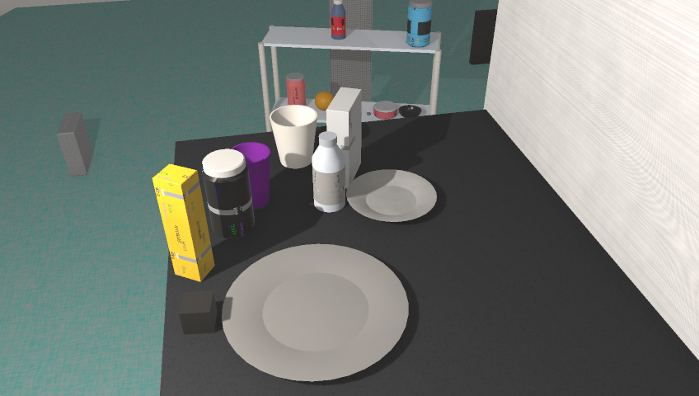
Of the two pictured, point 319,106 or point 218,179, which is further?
point 319,106

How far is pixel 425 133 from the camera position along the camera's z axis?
1262 mm

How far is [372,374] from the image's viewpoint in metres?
0.760

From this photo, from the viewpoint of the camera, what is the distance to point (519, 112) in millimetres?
1188

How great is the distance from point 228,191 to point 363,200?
25.2 cm

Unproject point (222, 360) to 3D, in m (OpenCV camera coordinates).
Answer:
(-0.167, 0.212, 0.779)

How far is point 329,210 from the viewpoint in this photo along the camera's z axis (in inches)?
40.80

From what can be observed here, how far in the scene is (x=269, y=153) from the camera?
1.004 metres

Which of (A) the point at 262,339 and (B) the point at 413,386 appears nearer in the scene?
(B) the point at 413,386

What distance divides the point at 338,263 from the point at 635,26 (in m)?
0.540

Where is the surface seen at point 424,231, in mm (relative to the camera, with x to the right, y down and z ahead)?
(126, 56, 994)

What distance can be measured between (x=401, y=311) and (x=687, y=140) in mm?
428

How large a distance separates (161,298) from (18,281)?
0.571 m

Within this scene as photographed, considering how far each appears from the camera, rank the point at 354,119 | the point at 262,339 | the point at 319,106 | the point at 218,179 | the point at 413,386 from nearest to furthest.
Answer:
1. the point at 413,386
2. the point at 262,339
3. the point at 218,179
4. the point at 354,119
5. the point at 319,106

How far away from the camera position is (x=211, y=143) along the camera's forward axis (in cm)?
123.2

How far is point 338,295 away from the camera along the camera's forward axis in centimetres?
86.8

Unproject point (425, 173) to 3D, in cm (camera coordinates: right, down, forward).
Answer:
(14.6, -4.7, 113.6)

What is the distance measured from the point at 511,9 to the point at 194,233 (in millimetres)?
756

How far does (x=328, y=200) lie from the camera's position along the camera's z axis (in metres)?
1.024

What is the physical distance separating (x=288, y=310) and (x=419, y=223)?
291 mm

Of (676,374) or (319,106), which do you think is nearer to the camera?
(676,374)

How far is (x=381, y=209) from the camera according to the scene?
1.038 meters

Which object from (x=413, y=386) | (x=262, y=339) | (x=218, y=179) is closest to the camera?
(x=413, y=386)
